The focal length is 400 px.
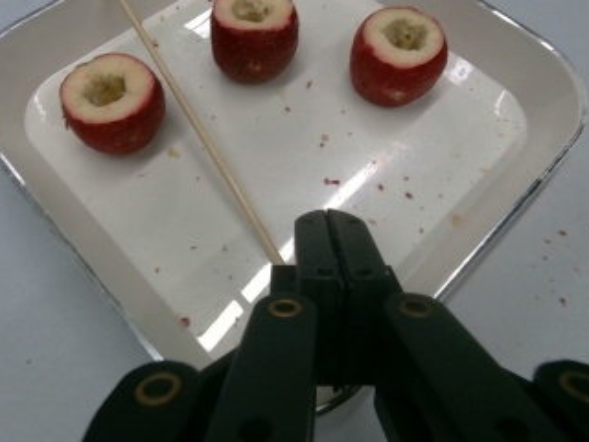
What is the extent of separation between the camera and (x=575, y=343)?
112mm

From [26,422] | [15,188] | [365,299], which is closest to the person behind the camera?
[365,299]

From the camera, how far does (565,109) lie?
0.126 meters

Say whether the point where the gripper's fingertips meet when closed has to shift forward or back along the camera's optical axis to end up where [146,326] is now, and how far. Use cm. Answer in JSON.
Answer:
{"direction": "back", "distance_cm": 2.1}

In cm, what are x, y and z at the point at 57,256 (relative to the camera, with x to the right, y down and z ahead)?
(-7.0, 1.1, 11.5)

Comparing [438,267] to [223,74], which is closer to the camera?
[438,267]

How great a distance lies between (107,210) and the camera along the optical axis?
0.118 metres

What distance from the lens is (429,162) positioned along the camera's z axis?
0.130 metres

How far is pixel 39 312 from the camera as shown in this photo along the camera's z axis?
10.8 cm

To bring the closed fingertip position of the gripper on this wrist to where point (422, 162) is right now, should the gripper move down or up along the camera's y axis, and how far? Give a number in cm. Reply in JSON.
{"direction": "up", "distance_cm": 2.6}

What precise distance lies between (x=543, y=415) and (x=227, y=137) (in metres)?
0.109

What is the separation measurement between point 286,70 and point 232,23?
2.7cm

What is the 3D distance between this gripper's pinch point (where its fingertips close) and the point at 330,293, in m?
0.038

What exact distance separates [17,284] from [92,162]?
0.137 ft

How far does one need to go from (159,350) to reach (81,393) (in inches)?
1.34

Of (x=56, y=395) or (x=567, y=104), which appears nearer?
(x=56, y=395)

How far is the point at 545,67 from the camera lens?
5.22 inches

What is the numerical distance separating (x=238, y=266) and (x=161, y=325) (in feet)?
0.085

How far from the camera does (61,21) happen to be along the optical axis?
13.3cm

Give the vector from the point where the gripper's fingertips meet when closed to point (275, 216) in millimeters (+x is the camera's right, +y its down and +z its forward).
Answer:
(-12, -9, 6)

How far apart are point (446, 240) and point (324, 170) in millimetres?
42

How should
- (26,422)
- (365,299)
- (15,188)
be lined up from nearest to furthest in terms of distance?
(365,299), (26,422), (15,188)

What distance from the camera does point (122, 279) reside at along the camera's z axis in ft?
0.343

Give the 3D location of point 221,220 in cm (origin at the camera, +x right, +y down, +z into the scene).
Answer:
(-2.2, 0.0, 11.8)

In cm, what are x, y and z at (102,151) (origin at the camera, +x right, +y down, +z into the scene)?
(-5.9, -2.1, 12.0)

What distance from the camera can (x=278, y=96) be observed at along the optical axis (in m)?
0.138

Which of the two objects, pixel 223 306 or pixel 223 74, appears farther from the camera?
pixel 223 74
